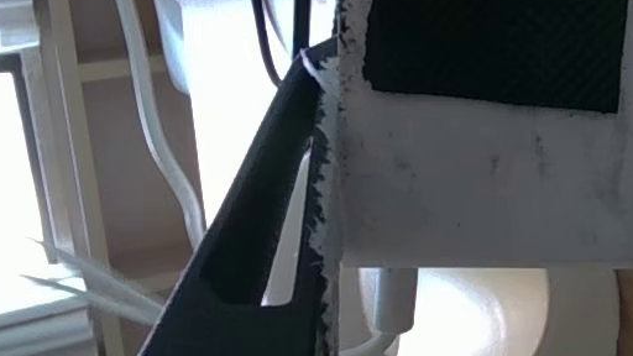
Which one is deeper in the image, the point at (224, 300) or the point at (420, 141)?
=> point at (420, 141)
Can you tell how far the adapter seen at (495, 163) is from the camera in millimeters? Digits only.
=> 112
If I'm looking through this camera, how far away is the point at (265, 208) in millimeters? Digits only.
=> 100
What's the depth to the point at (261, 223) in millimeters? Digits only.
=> 98
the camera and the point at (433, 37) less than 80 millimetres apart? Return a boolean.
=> False
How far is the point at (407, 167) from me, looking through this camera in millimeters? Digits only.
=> 115
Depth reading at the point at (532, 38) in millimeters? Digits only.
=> 106
